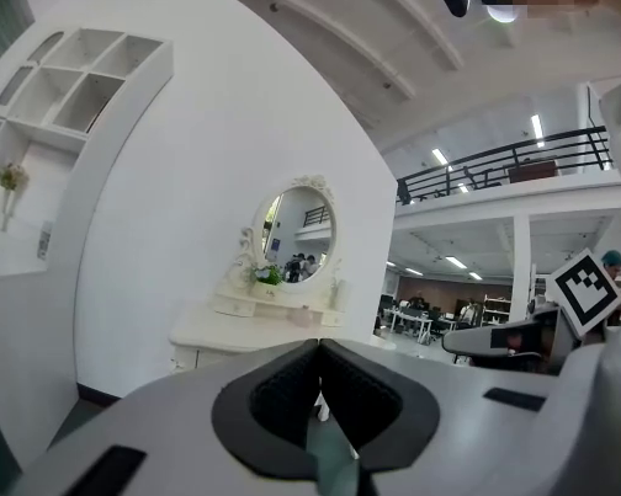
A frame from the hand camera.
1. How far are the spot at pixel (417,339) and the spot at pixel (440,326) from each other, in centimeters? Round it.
87 cm
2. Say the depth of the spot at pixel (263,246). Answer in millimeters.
935 mm
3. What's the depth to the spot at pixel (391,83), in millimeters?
3350 mm
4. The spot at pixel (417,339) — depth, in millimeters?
4767 mm
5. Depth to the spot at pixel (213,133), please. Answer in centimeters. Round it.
84 cm
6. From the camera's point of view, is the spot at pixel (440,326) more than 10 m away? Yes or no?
no
